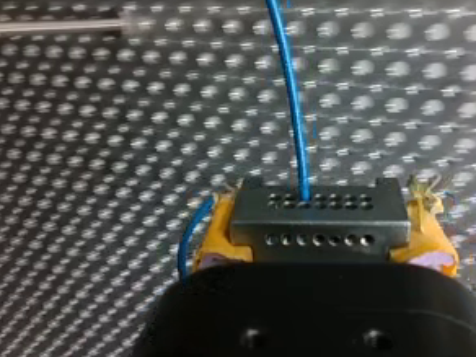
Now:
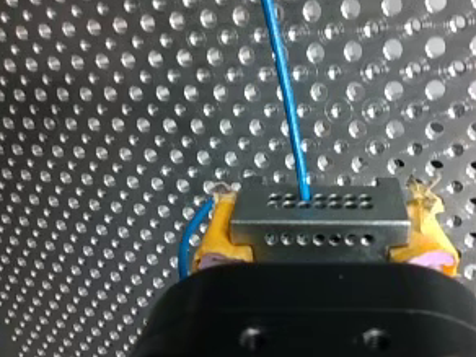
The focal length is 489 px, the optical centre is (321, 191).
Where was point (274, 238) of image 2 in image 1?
moved
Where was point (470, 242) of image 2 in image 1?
hidden
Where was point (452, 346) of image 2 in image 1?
on the gripper
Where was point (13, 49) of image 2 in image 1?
out of view
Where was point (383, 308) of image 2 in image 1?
on the gripper
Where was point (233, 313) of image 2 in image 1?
on the gripper
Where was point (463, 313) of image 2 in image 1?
on the gripper
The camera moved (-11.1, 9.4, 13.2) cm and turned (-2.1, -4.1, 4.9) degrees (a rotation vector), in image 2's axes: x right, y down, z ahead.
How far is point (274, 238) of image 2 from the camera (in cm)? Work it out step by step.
In image 1: it moved, so can't triangulate
Depth by eye: about 12.5 cm
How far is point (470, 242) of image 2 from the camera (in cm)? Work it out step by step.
In image 1: hidden, so can't triangulate
Depth by eye: about 28.3 cm
